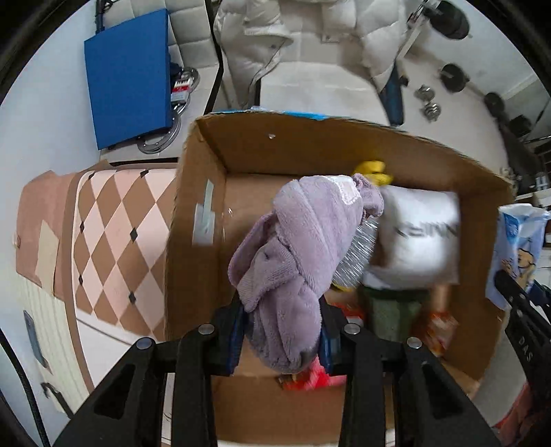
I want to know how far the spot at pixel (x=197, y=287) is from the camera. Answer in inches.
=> Somewhere near 5.9 inches.
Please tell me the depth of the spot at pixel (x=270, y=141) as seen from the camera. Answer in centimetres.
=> I'd estimate 14.0 centimetres.
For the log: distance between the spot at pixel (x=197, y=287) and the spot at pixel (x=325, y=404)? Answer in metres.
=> About 0.169 metres, straight-line.
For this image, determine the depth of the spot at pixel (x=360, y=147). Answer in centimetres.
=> Approximately 13.7 centimetres.
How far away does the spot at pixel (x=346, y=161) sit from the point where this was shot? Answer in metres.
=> 0.163 metres from the camera.
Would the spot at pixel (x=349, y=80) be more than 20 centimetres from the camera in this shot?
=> yes
